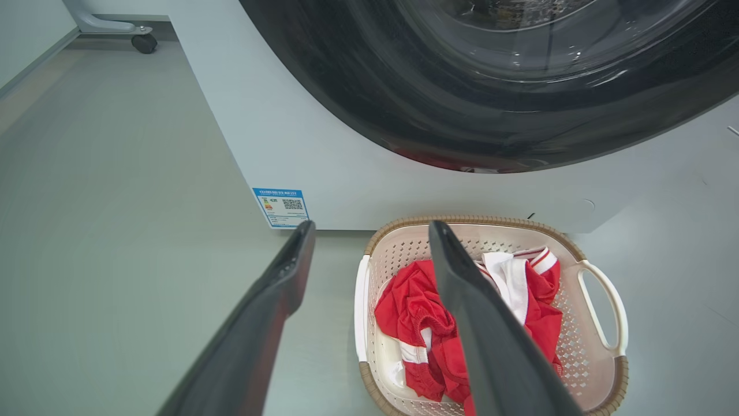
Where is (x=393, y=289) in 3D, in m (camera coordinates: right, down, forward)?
(0.035, 0.104, 0.429)

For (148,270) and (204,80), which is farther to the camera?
(148,270)

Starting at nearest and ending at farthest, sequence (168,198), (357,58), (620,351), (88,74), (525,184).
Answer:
(357,58) → (620,351) → (525,184) → (168,198) → (88,74)

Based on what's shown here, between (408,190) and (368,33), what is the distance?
0.226 metres

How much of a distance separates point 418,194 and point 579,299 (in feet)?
0.836

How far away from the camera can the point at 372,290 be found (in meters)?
0.389

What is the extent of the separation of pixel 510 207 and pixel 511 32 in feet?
0.869

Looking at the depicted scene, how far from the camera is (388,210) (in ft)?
1.490

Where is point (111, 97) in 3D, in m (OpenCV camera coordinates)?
(-0.711, -0.340, 0.729)

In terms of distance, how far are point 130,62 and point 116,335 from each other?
86.7 centimetres

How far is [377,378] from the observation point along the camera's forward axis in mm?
334

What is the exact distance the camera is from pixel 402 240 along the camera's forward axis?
39.6 centimetres

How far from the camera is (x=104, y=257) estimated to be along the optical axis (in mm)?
487

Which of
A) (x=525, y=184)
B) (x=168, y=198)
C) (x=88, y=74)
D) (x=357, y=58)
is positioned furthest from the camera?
(x=88, y=74)

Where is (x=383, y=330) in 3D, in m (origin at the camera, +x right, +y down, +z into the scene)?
(0.019, 0.164, 0.422)

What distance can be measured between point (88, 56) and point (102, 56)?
0.160ft

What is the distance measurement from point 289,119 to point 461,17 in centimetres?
19.3

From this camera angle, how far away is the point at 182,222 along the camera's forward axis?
540mm

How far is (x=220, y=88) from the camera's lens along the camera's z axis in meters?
0.281

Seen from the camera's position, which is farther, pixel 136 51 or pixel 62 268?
pixel 136 51

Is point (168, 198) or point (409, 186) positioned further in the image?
point (168, 198)

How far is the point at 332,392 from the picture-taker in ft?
1.325

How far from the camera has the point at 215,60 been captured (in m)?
0.258
